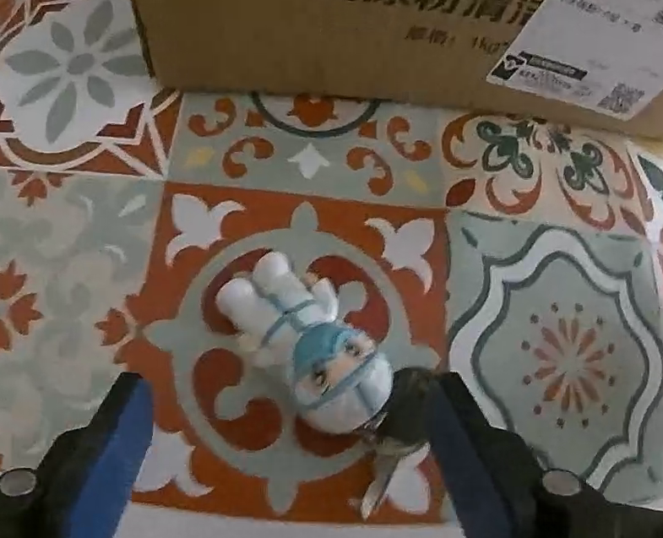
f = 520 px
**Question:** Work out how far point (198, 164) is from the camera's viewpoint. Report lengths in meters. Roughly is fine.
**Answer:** 0.17 m

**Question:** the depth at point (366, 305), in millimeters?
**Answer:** 159 mm

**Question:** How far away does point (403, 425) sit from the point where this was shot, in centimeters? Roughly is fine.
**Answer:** 14 cm

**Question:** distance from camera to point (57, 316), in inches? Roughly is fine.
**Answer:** 6 in

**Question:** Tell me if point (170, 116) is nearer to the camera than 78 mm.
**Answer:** nope

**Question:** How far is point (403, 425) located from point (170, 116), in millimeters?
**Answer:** 128 mm

